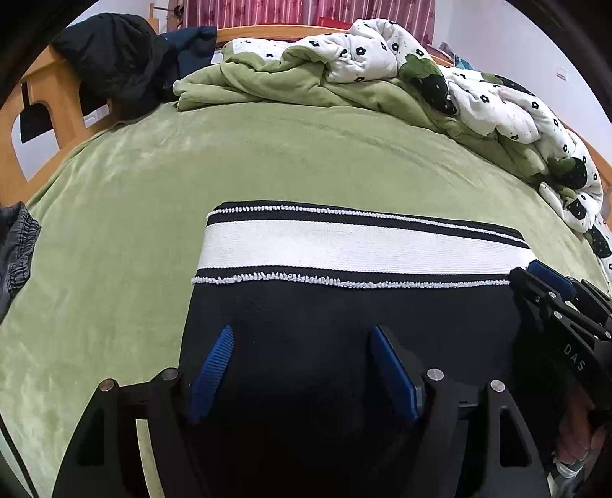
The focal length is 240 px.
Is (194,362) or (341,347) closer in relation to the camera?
(194,362)

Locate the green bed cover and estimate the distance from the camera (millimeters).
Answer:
[267, 153], 299 millimeters

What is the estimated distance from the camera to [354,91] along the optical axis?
0.463m

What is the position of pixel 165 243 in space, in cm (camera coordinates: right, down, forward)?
(-12.4, -2.1, 18.9)

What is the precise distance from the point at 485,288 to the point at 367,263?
3.51 inches

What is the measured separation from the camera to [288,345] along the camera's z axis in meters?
0.106

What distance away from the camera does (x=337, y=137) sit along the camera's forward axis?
1.169 feet

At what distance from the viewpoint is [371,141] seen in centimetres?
35.6

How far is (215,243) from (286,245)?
4.2 centimetres

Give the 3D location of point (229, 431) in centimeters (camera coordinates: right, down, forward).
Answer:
(-3.4, 7.8, 8.9)

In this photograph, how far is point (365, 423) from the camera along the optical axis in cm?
9.0

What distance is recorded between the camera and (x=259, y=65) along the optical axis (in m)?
0.420

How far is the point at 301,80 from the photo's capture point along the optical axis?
43.9 cm

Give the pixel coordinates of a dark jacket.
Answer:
(114, 57)

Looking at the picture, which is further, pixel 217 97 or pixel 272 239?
pixel 217 97

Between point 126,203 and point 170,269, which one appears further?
point 126,203

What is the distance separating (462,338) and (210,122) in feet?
1.714

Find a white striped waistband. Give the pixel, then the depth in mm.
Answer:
[359, 245], 125 mm

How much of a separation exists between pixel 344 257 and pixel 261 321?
5.4cm

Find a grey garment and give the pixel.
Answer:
(15,252)

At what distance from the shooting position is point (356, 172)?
0.930ft
